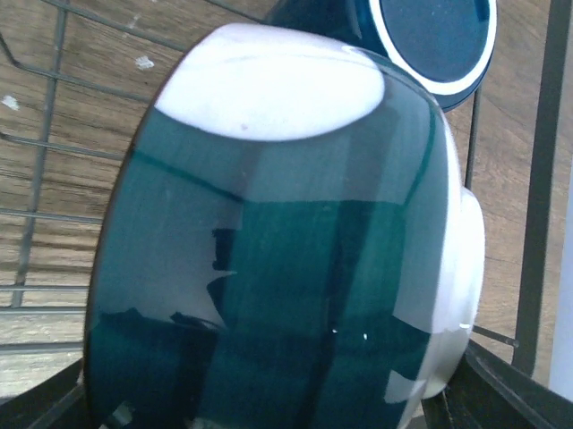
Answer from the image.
<question>What's nearer the camera in this picture, the dark blue cup located at (434, 36) or the bowl located at (277, 250)?</question>
<answer>The bowl</answer>
<question>From the camera, how far is the spot at pixel (296, 88), in centimetres?</question>
<answer>6.0 centimetres</answer>
<question>Using depth, how far is the spot at pixel (379, 18) from the dark blue cup located at (434, 36), in centimetres?</question>
<answer>3.0 centimetres</answer>
<question>Find the depth of the spot at pixel (381, 69). [centimetres]</question>
<answer>6.5 centimetres</answer>
<question>Distance of the spot at pixel (379, 18) from the lens, in centimetres?</question>
<answer>12.3 centimetres</answer>
<question>nearer the camera? the spot at pixel (407, 332) or the spot at pixel (566, 212)</question>
<answer>The spot at pixel (407, 332)</answer>
